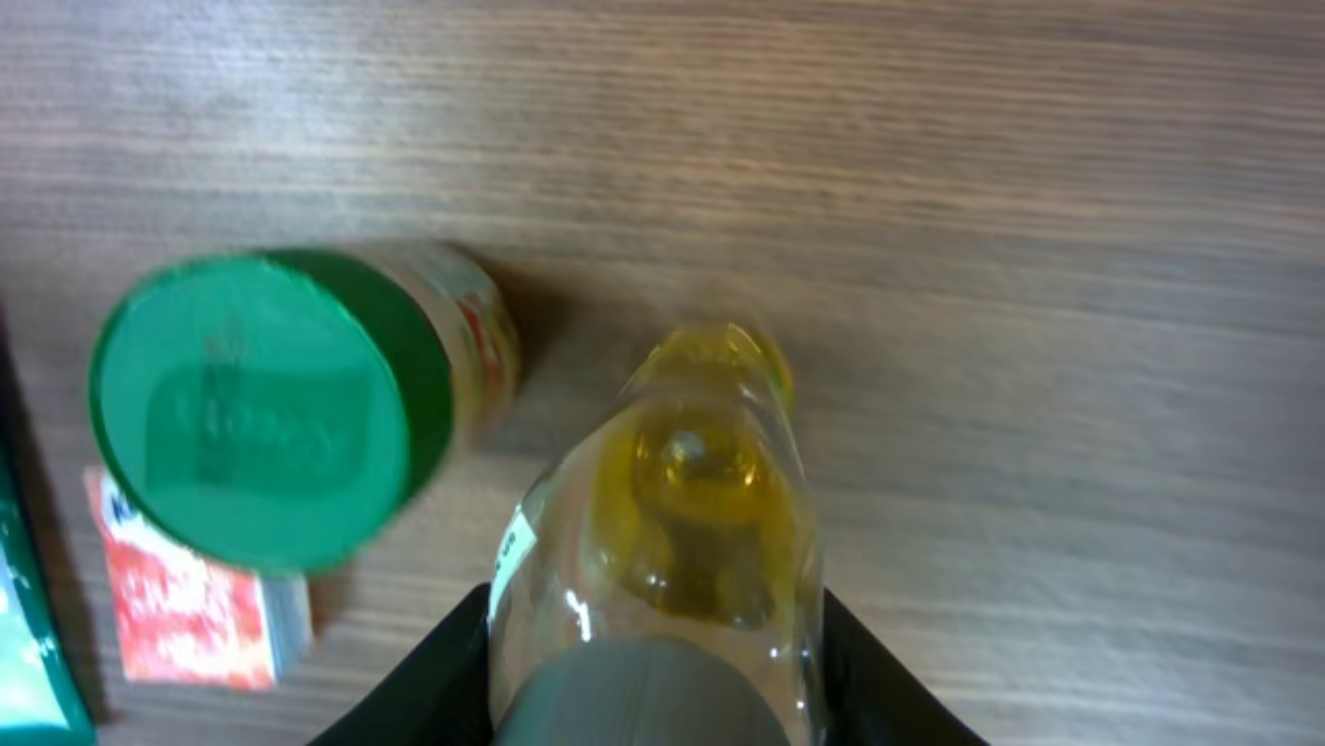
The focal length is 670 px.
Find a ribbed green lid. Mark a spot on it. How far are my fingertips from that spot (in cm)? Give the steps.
Where the fingertips would meet: at (654, 618), depth ≈ 9.5 cm
Ribbed green lid: at (270, 382), depth ≈ 12.7 cm
Ahead = object depth − fingertip depth = 12.7 − 9.5 = 3.2 cm
Right of the fingertips ≈ -7.3 cm
Down from the fingertips ≈ -3.3 cm
Straight-line distance = √(ahead² + right² + down²) = √(3.2² + (-7.3)² + (-3.3)²) = 8.6 cm
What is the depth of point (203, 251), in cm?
20.9
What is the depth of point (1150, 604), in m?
0.214
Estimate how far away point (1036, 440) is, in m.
0.204
